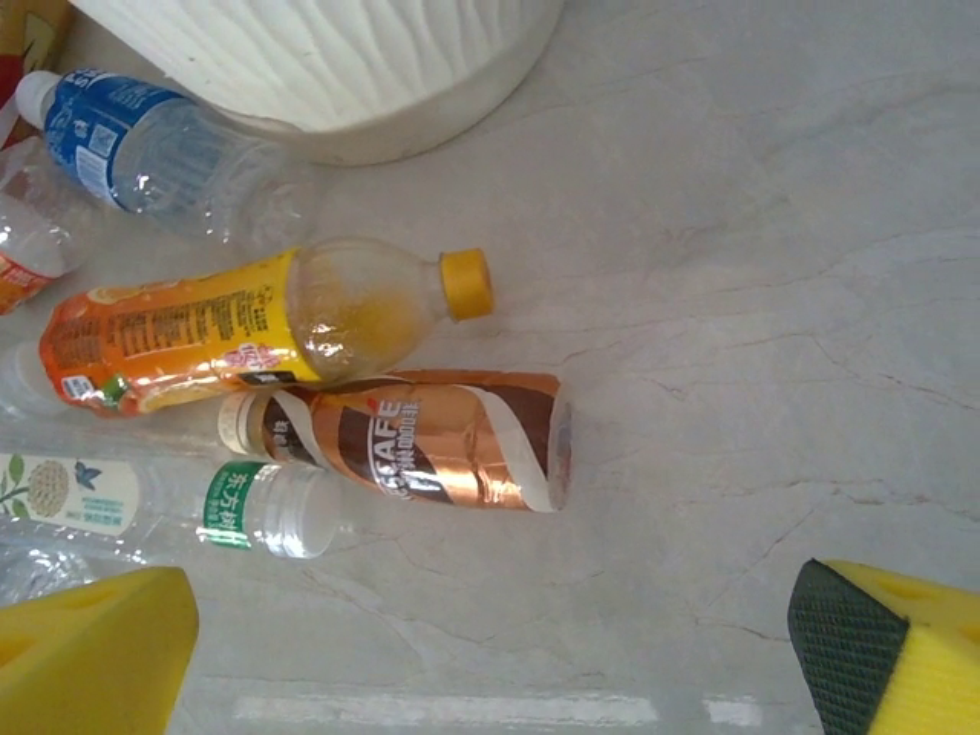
<question>How far to the left or right of where the gripper is pointing is the orange-labelled bottle at pixel (230, 331)?
a. 11.0 cm to the right b. 11.0 cm to the left</question>
<answer>b. 11.0 cm to the left</answer>
<question>I need to line up with the copper-brown coffee bottle at pixel (414, 444). How far sideways?
a. 2.9 cm to the right b. 2.9 cm to the left</question>
<answer>b. 2.9 cm to the left</answer>
<question>How far in front of the tool tip does the orange-labelled bottle at pixel (230, 331) sit along the gripper's axis, ignoring sideways offset?
a. 16.9 cm b. 11.0 cm</question>
<answer>a. 16.9 cm</answer>
<question>how far ahead along the gripper direction is the copper-brown coffee bottle at pixel (414, 444)
a. 6.3 cm b. 13.1 cm c. 3.0 cm</question>
<answer>b. 13.1 cm</answer>
